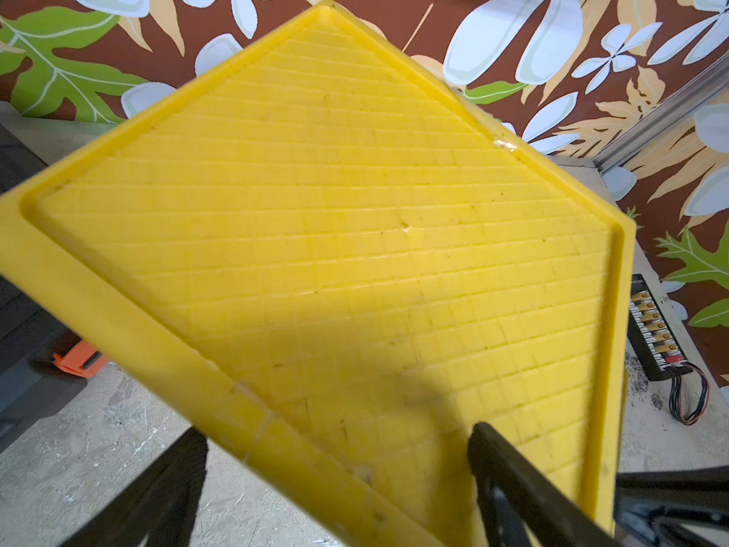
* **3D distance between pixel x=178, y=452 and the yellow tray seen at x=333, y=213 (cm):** 8.5
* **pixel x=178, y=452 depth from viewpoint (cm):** 7.8
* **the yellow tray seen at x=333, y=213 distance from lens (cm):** 11.7
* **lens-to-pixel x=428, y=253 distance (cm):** 12.5
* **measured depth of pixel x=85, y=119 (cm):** 34.2
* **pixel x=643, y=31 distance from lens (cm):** 42.5
